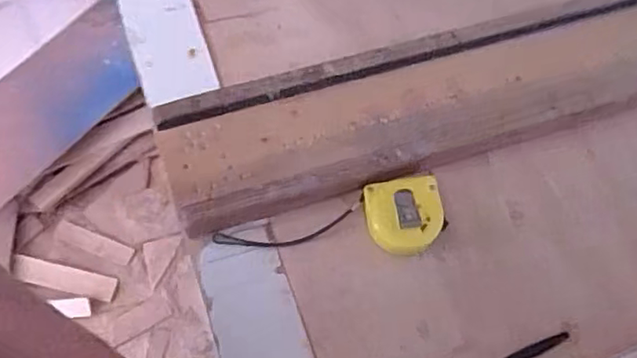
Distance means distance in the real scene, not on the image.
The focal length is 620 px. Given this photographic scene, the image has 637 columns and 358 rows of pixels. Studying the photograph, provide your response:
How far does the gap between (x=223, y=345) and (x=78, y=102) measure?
114.6 cm

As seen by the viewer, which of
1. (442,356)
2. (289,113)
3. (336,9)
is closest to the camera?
(442,356)

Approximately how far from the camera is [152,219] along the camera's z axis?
142.8 centimetres

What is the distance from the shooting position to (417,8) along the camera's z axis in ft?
2.051

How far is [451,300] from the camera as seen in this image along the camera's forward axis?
1.780 ft

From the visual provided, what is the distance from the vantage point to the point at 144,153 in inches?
58.89

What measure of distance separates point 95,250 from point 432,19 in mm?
1054

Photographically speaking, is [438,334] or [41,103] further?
[41,103]

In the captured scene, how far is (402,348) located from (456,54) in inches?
11.53

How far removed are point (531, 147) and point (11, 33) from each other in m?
1.331

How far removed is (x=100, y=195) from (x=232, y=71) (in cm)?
93.4

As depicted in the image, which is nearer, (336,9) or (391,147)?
(391,147)

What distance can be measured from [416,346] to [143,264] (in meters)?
0.992

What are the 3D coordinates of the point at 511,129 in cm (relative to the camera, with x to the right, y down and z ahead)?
(17.9, -4.6, 57.4)

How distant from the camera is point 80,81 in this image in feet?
4.914

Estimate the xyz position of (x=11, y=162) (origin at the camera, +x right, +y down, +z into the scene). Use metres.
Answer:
(-0.711, -0.039, 1.429)

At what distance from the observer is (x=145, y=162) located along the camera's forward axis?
1487mm

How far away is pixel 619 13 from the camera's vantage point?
25.56 inches

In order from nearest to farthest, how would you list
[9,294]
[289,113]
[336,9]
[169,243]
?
[9,294] < [289,113] < [336,9] < [169,243]

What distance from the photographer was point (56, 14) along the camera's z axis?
1511mm

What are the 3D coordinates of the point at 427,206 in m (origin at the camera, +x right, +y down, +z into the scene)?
(0.096, 0.025, 0.549)

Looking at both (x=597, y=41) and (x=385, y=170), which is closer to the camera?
(x=385, y=170)

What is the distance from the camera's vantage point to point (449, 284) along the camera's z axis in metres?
0.548
